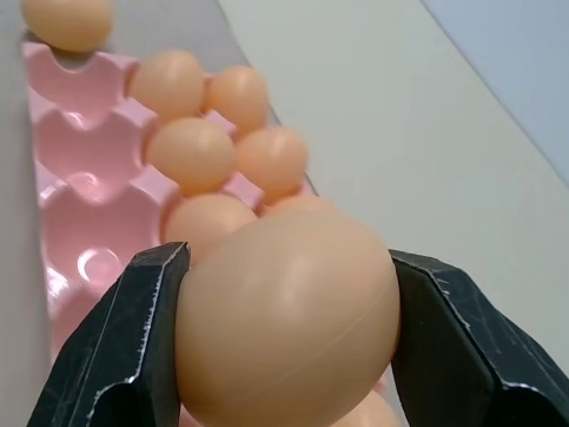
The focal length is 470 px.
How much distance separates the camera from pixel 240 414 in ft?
0.247

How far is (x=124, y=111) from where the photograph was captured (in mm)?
223

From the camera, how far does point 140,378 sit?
59 mm

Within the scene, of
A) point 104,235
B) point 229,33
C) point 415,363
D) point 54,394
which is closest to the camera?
point 54,394

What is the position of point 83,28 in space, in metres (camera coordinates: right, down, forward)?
(-0.114, -0.105, 0.260)

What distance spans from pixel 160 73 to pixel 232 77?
0.045m

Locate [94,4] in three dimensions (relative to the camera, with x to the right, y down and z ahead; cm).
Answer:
(-10.9, -12.0, 26.2)

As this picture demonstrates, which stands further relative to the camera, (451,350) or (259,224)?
(259,224)

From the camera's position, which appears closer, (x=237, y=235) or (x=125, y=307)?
(x=125, y=307)

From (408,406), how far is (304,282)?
0.030m

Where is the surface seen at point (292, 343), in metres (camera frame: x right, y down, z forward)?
(0.001, 0.021, 0.075)

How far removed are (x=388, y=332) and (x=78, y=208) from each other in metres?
0.147

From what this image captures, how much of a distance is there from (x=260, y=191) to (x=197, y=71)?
78 mm

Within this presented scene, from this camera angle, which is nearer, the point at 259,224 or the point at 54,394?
the point at 54,394

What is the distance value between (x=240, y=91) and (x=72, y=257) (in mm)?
139

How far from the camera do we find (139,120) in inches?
8.82

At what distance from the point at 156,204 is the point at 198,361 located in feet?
0.431

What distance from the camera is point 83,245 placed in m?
0.186

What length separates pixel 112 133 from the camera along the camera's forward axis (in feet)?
0.727

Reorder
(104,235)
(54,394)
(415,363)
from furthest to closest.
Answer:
(104,235)
(415,363)
(54,394)

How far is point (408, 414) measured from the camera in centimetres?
8.2

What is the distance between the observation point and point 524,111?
22.11 inches

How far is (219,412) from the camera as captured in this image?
0.076m
